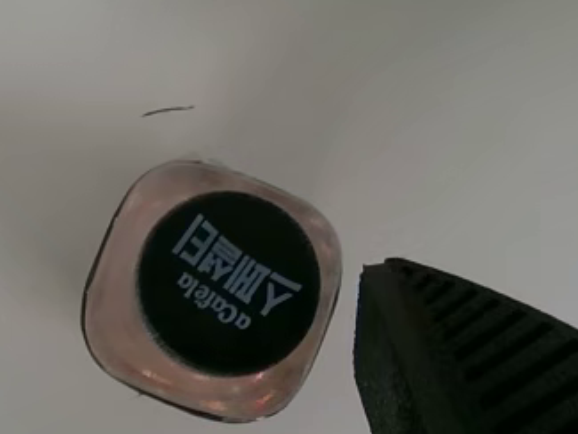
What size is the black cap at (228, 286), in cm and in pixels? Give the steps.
Actual size ~ 3.9 cm
Edges: (228, 192), (228, 374)
Size in pixels = 374 - 192 = 182 px
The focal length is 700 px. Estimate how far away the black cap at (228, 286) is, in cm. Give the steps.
Distance from the camera = focal length * actual size / size in pixels = 700 * 3.9 / 182 = 15.0 cm
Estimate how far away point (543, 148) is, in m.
0.323
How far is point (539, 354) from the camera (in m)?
0.091
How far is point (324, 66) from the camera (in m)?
0.323
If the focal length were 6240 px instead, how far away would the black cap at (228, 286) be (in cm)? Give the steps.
Distance from the camera = focal length * actual size / size in pixels = 6240 * 3.9 / 182 = 133.7 cm
